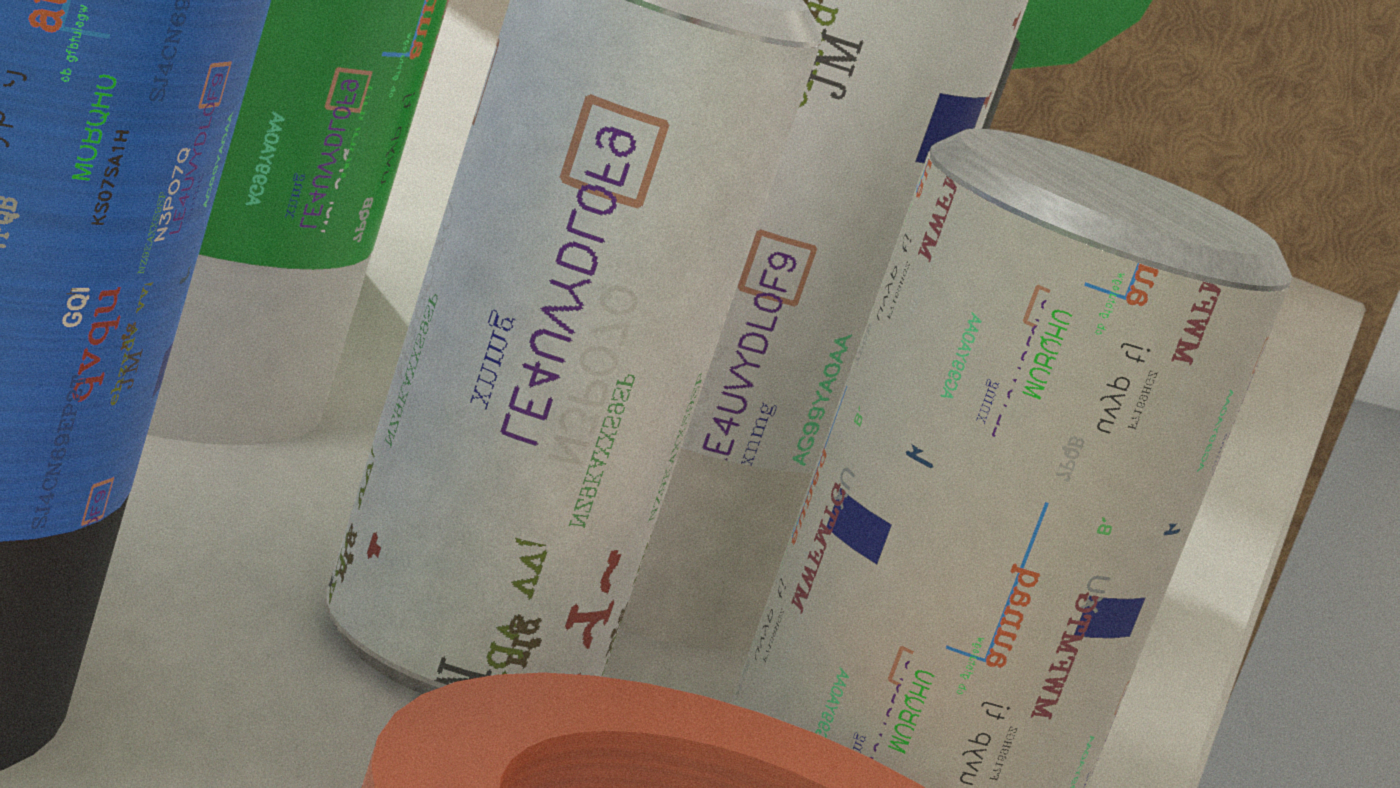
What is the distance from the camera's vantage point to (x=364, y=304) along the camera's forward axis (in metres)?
0.698

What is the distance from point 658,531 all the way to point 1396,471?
3.969 m

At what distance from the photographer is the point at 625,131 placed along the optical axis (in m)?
0.453

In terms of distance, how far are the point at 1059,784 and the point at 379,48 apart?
0.663ft

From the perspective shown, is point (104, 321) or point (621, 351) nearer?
point (104, 321)

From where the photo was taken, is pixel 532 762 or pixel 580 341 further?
pixel 580 341

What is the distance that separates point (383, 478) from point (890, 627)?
93 mm

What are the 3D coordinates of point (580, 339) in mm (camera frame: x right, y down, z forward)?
(-20, -9, 463)

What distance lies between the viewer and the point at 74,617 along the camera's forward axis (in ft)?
1.360

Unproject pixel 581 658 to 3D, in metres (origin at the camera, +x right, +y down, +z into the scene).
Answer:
(-0.021, 0.047, 0.490)

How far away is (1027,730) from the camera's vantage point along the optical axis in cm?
47.0

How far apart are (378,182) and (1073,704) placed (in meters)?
0.194

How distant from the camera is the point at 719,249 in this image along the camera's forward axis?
1.537 ft

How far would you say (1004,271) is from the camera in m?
0.451

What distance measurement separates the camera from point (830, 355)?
0.536 metres

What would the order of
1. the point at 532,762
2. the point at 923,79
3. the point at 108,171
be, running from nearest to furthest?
the point at 108,171 < the point at 532,762 < the point at 923,79

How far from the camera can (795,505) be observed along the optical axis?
0.548 m

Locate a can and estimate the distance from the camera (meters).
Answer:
(1013, 464), 0.455 meters
